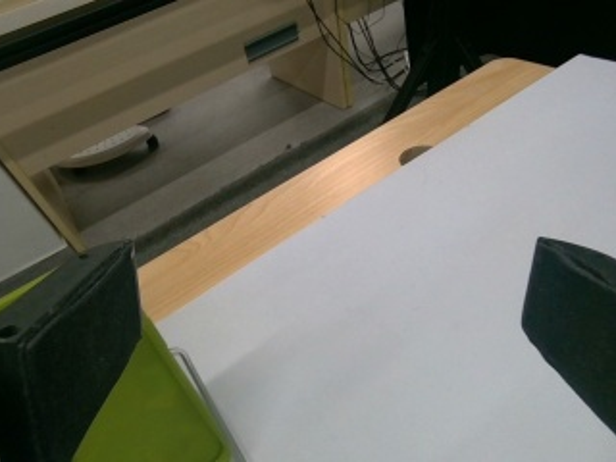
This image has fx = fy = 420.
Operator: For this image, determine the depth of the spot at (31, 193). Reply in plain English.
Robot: Looking through the camera, the spot at (31, 193) is about 1.195 m away.
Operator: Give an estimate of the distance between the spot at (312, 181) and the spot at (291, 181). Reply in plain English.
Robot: The direct distance between the spot at (312, 181) and the spot at (291, 181) works out to 0.025 m.
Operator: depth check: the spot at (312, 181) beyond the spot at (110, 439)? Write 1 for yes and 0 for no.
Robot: 1
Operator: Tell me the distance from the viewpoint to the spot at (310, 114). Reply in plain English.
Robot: The spot at (310, 114) appears at a camera distance of 1.792 m.
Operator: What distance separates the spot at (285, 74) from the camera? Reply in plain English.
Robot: The camera's distance to the spot at (285, 74) comes out to 1.999 m.
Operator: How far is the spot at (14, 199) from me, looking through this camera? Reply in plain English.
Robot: The spot at (14, 199) lies at roughly 1.157 m from the camera.
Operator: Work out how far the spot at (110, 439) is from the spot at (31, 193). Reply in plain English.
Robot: Taking depth into account, the spot at (110, 439) and the spot at (31, 193) are 1.230 m apart.
